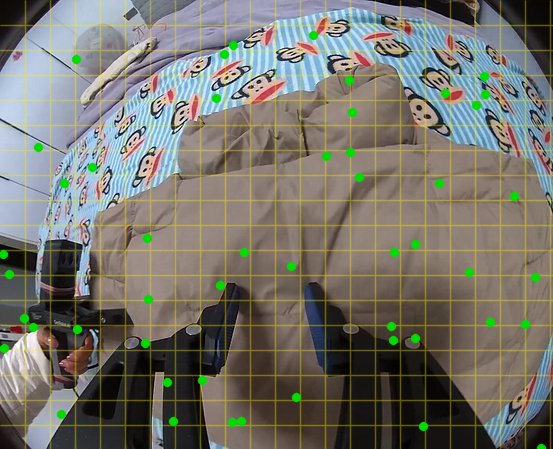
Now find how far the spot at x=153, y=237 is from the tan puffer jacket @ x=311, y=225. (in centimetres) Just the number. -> 12.9
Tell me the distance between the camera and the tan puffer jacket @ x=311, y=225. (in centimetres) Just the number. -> 11.7
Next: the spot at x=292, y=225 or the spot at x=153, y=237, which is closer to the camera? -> spot at x=292, y=225
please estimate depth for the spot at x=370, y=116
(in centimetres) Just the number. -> 13.0
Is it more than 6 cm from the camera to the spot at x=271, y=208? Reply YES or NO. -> YES
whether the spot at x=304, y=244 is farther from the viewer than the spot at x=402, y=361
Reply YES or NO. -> YES
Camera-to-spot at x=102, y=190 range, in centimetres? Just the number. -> 34.4
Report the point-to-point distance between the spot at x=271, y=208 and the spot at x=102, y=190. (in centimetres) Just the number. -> 43.2
